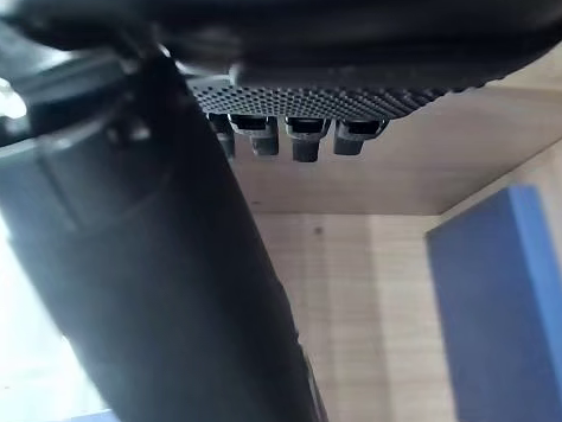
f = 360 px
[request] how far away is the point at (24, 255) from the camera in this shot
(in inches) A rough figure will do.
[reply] 2 inches
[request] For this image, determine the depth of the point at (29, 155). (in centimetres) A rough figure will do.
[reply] 5 centimetres
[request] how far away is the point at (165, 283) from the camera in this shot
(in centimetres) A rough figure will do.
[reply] 6 centimetres
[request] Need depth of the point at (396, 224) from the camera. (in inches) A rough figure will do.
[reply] 21 inches
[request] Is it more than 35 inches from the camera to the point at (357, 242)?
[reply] no
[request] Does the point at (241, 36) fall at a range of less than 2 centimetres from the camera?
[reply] no
